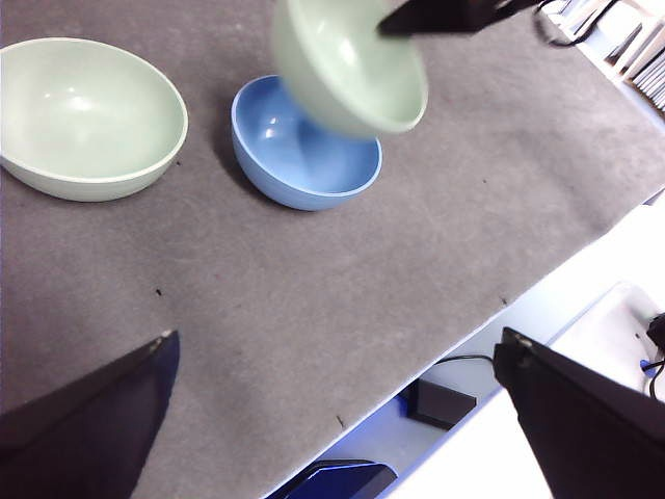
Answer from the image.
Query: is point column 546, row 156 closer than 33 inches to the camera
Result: yes
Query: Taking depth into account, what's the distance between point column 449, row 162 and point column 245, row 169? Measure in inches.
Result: about 10.8 inches
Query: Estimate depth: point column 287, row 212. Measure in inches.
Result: about 16.8 inches
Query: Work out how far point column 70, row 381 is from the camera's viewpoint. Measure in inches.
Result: about 11.4 inches
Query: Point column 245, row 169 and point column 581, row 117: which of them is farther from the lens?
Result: point column 581, row 117
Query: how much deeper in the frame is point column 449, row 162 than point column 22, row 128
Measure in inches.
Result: about 8.4 inches
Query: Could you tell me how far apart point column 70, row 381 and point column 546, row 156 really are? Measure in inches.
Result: about 24.4 inches
